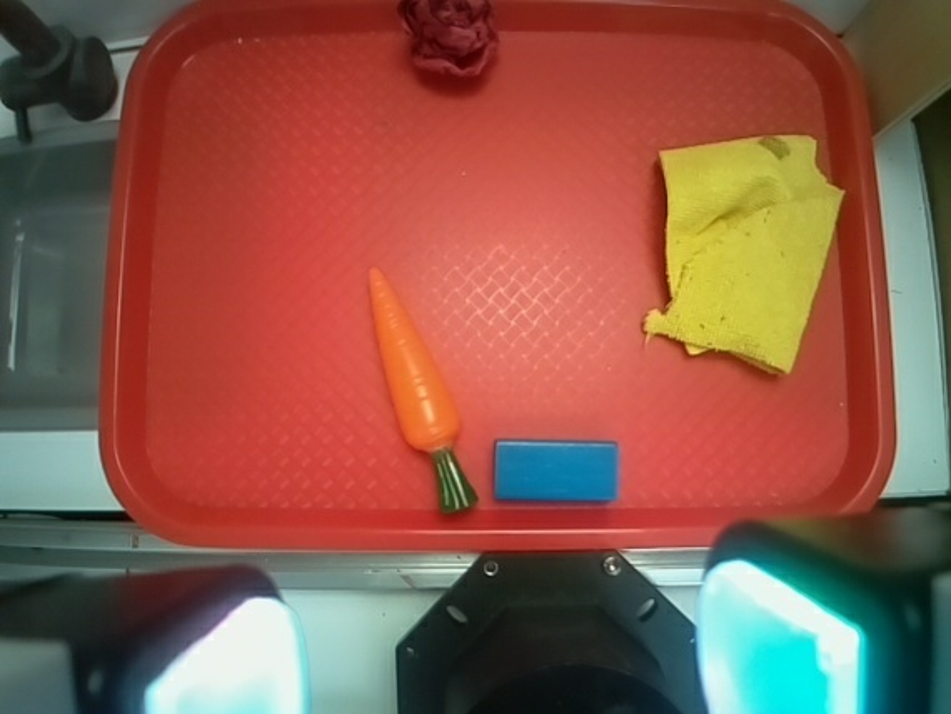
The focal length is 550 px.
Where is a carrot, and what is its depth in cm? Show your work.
Position in the image: (411, 379)
Endpoints: (378, 270), (458, 511)
Apparent span = √((458 - 378)² + (511 - 270)²) = 254 px
Physical span ≈ 13.0 cm
Distance = focal length · physical span / apparent span = 550 · 13.0 / 254 = 28.1 cm
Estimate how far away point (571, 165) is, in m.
0.294
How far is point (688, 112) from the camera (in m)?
0.298
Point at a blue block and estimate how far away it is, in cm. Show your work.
Position in the image: (558, 471)
Endpoints: (494, 472), (618, 472)
Apparent span = 618 - 494 = 124 px
Physical span ≈ 6.1 cm
Distance = focal length · physical span / apparent span = 550 · 6.1 / 124 = 27.1 cm
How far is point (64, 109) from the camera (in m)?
0.285
